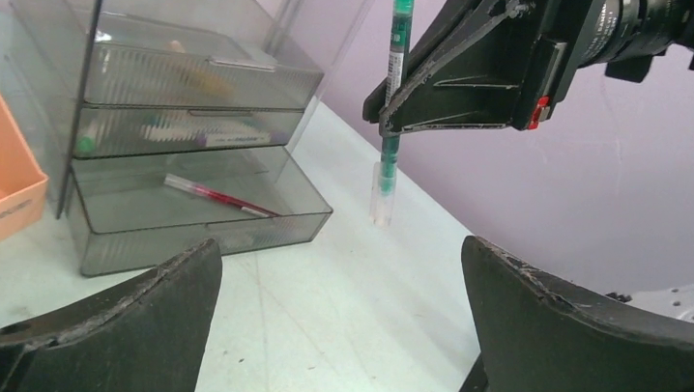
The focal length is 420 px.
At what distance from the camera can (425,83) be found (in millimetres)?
211

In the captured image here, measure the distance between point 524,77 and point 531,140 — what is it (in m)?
0.508

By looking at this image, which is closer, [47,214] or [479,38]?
[479,38]

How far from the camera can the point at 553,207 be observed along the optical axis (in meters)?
0.681

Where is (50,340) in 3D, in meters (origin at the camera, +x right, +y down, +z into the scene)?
(-0.046, 0.022, 0.063)

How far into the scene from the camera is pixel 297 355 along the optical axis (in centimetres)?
35.7

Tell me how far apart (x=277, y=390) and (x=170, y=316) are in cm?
25.1

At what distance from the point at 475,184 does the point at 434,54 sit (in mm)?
568

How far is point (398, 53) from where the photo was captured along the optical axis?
20.1cm

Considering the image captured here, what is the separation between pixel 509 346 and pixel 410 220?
53.6 centimetres

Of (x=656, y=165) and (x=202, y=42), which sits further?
(x=656, y=165)

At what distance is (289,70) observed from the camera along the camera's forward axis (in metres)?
0.413

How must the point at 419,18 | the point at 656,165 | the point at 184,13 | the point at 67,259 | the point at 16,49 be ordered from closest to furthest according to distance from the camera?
the point at 67,259 < the point at 16,49 < the point at 184,13 < the point at 656,165 < the point at 419,18

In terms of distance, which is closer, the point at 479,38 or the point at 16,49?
the point at 479,38

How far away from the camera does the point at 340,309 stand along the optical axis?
425mm

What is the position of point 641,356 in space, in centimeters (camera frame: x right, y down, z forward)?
(4.3, 2.3, 6.0)

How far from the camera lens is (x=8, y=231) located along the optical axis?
304 mm

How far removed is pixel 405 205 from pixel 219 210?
0.325 metres

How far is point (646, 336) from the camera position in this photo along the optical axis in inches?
2.43

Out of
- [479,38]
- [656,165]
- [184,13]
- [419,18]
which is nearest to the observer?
[479,38]

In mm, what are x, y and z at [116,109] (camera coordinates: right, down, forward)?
(-176, -66, 315)

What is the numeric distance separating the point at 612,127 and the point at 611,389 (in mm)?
669

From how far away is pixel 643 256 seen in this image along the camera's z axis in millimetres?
627
